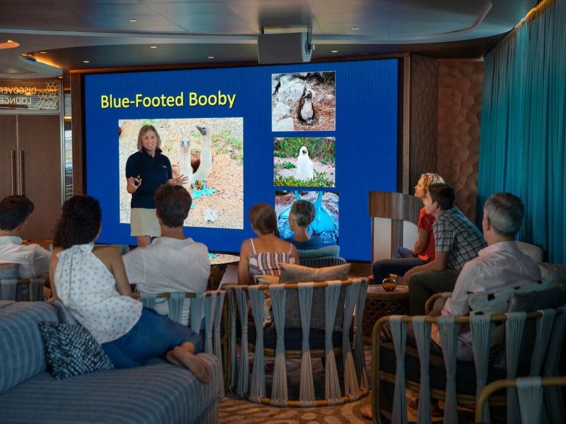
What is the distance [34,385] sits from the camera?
3.00 meters

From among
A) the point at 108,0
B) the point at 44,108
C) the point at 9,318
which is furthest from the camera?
the point at 44,108

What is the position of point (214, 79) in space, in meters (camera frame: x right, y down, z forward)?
(-1.04, -2.00, 10.32)

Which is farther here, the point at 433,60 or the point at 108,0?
the point at 433,60

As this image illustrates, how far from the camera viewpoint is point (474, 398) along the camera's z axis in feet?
10.7

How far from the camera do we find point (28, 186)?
12.9 meters

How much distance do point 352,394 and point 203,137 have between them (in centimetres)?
682

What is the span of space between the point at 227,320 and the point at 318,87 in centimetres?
572

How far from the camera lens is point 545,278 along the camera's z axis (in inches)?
147

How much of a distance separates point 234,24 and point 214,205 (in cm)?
346

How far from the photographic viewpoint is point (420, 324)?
319cm

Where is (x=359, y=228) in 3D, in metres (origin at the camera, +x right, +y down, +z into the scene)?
(1.06, 0.22, 9.49)

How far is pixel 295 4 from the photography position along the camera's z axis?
6608mm

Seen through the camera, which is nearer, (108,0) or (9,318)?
(9,318)

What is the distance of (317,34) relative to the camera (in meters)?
8.14

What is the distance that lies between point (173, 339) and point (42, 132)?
10.4 metres

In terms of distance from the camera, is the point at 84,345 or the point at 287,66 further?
the point at 287,66

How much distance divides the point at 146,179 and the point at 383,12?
3.46 m

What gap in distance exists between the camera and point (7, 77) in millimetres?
12451

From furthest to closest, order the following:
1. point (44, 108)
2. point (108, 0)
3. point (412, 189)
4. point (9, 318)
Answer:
point (44, 108)
point (412, 189)
point (108, 0)
point (9, 318)

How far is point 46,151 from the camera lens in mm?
12818

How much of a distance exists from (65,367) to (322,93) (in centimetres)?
705

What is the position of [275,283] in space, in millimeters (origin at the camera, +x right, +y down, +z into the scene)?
(-48, 457, 4376)
